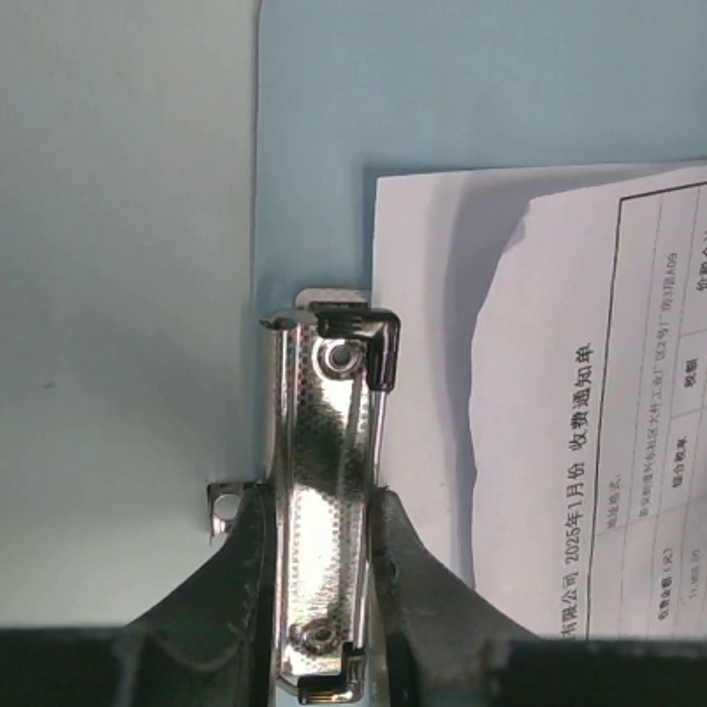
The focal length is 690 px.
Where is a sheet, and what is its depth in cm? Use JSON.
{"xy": [681, 405], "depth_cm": 18.9}
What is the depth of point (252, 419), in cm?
14.3
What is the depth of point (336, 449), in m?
0.139
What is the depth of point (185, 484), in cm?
14.4
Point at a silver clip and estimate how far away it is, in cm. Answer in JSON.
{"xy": [335, 347], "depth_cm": 13.2}
